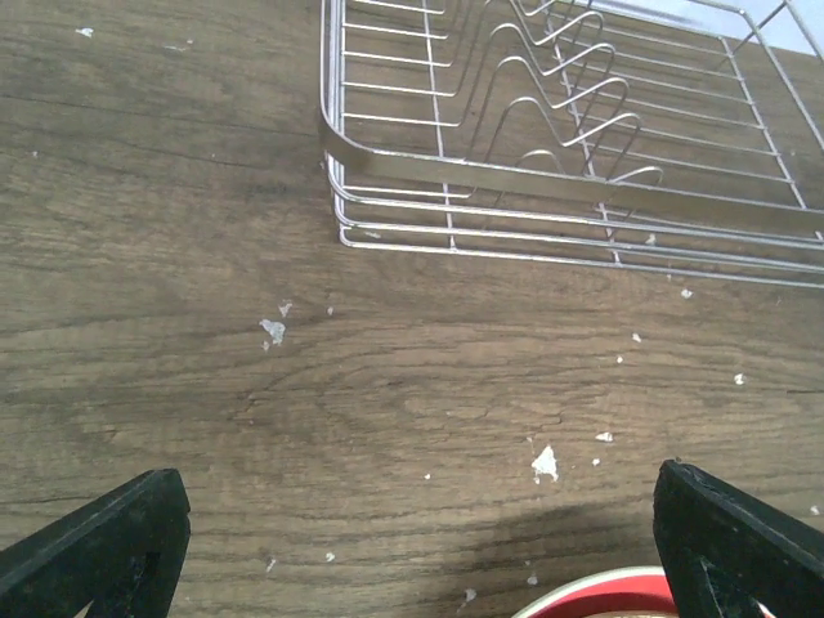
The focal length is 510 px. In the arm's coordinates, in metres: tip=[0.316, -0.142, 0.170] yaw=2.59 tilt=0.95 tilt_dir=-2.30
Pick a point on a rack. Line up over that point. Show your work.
Rack: pixel (561, 131)
Where the gripper would land: (334, 549)
Offset right in the picture ≈ 0.157 m
Offset up in the picture ≈ 0.303 m
Picture right, in the arm's axes = (cos(yaw), sin(yaw)) = (cos(2.59), sin(2.59)) = (-0.852, 0.524)
Picture up, in the arm's axes = (-sin(yaw), cos(yaw)) = (-0.524, -0.852)
Move = offset right × picture right + offset up × picture up = 0.157 × (-0.852, 0.524) + 0.303 × (-0.524, -0.852) = (-0.293, -0.176) m
Goal = tip + move = (0.316, -0.142) + (-0.293, -0.176) = (0.023, -0.318) m
Distance to move = √((-0.293)² + (-0.176)²) = 0.342 m
Lined up already (within 0.02 m)? 0.342 ≥ 0.02, so no
